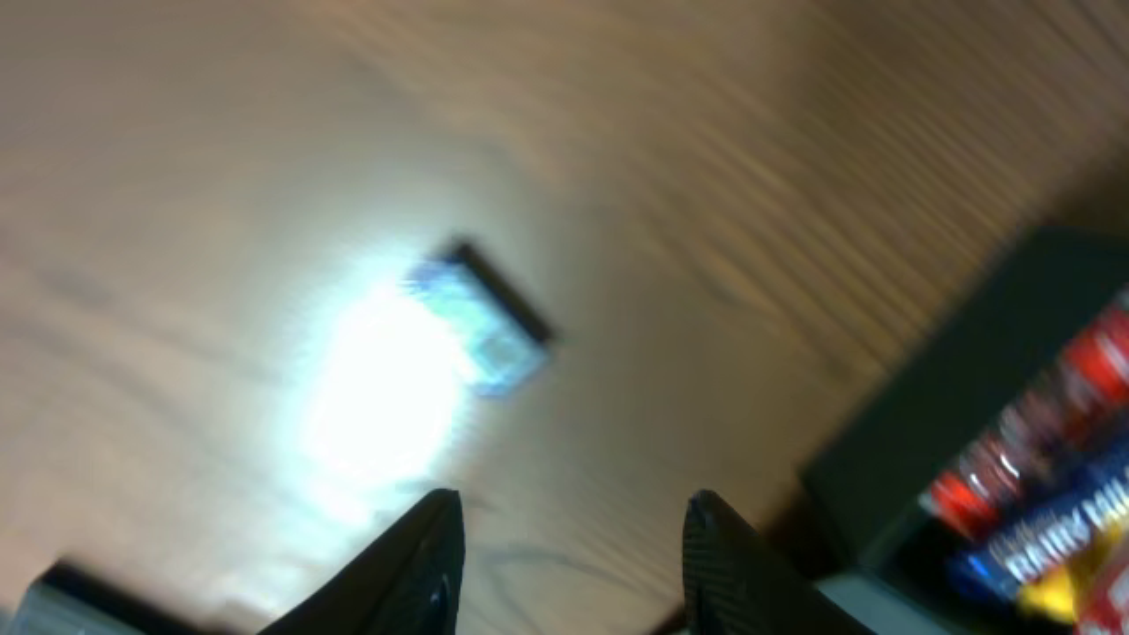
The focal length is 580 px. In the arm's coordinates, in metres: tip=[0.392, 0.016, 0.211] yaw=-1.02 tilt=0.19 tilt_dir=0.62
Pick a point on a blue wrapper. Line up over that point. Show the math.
Blue wrapper: pixel (1055, 530)
Going straight down, the gripper lands at: (572, 273)
Offset right in the picture ≈ 0.227 m
Offset up in the picture ≈ -0.103 m
Picture right, in the arm's axes = (cos(yaw), sin(yaw)) = (cos(-1.02), sin(-1.02)) = (0.523, -0.852)
Picture up, in the arm's axes = (-sin(yaw), cos(yaw)) = (0.852, 0.523)
Move = offset right × picture right + offset up × picture up = 0.227 × (0.523, -0.852) + (-0.103) × (0.852, 0.523) = (0.031, -0.247) m
Goal = tip + move = (0.392, 0.016) + (0.031, -0.247) = (0.423, -0.231) m
Length of the move = √(0.031² + (-0.247)²) = 0.249 m
Already lined up (within 0.02 m)? 0.249 ≥ 0.02, so no
